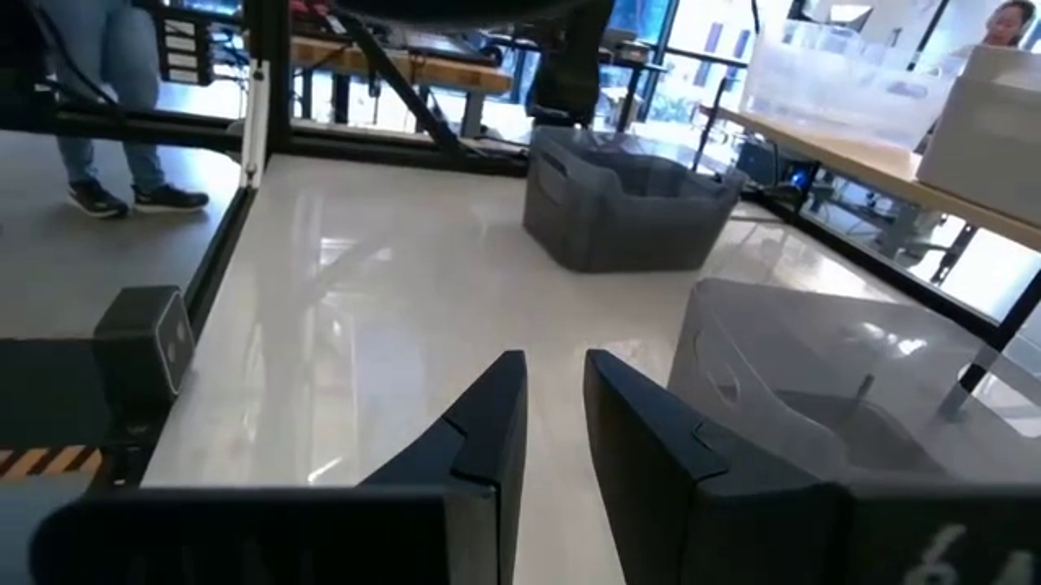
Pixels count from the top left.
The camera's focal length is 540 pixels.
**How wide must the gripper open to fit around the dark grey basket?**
Somewhere near 7.8 inches.

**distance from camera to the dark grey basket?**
Estimated at 18.5 inches.

